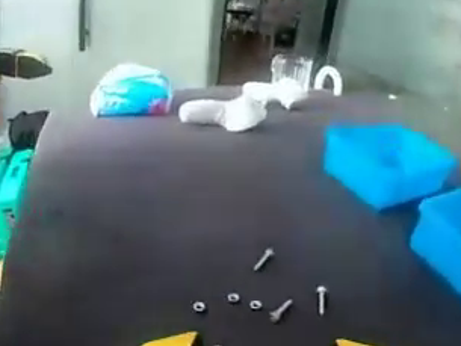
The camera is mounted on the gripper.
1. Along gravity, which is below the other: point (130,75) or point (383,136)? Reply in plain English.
It's point (383,136).
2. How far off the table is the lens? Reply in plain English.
The camera is at 20.1cm.
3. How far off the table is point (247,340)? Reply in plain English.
It's 0.0cm up.
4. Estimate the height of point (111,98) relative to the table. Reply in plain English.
Its height is 3.1cm.
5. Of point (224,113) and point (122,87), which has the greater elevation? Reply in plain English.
It's point (122,87).
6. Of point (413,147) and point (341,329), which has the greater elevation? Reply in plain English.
It's point (413,147).
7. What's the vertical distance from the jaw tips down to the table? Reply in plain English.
The tips are 8.7cm up.
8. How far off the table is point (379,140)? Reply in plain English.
Its height is 3.3cm.
